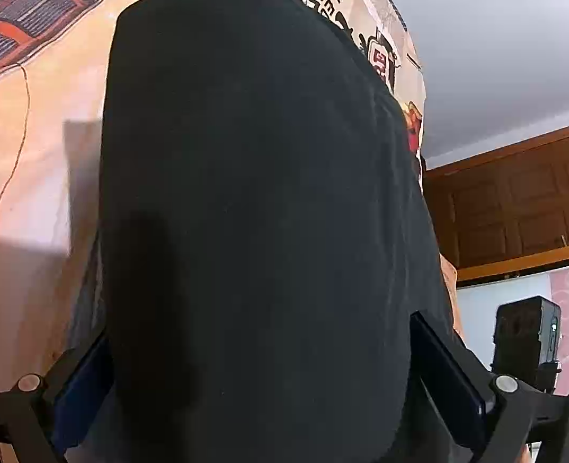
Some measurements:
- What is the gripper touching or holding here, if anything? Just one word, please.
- Fabric
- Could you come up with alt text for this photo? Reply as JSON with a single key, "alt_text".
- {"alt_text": "Close view of a large piece of black fabric between two gripper fingers, over a peach-coloured patterned surface"}
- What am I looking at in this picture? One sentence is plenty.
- A large piece of black cloth fills the middle of the view between a gripper's two dark fingers, with a peach-coloured patterned surface behind it and brown wooden panelling and a pale wall off to the right.
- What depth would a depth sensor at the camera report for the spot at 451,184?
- Depth: 197cm.
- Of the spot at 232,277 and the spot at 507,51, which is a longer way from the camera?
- That would be the spot at 507,51.
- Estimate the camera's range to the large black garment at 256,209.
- That's 9cm.
